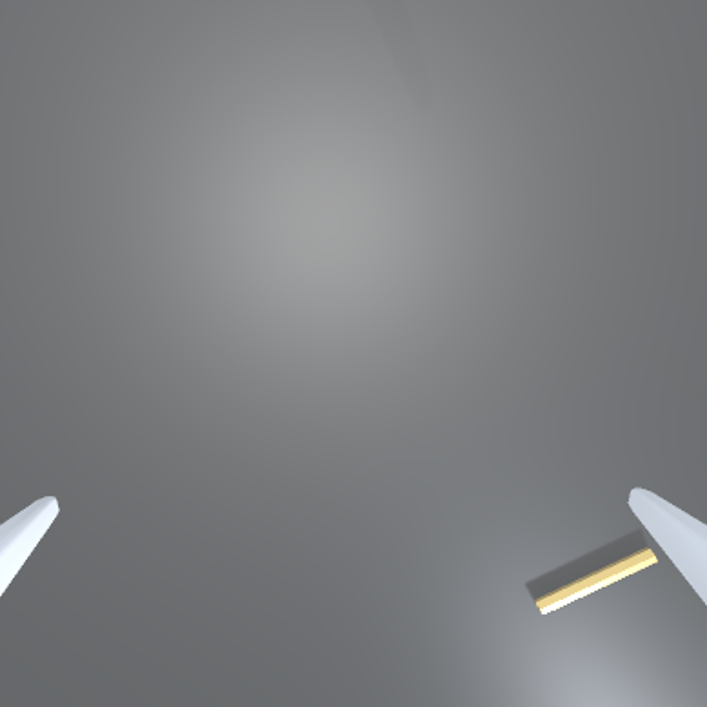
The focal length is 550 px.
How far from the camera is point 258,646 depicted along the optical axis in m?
0.147

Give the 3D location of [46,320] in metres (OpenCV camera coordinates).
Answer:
(-0.063, -0.007, 0.110)

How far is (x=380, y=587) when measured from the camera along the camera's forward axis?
0.145 m

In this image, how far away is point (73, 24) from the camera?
0.095m

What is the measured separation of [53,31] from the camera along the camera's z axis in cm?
9.5

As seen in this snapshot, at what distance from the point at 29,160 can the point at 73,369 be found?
0.041 m

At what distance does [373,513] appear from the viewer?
0.449 ft

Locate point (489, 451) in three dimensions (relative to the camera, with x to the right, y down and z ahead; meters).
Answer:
(0.033, 0.024, 0.135)

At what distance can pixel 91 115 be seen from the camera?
10.0 cm

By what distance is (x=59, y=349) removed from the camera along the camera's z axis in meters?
0.113

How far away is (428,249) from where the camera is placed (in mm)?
117

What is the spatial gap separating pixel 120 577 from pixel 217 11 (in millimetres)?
126

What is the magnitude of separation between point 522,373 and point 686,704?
135 millimetres

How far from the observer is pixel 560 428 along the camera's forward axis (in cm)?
13.5

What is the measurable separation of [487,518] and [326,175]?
3.63 inches

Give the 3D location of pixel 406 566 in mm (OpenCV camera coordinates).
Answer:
(14, 56, 144)
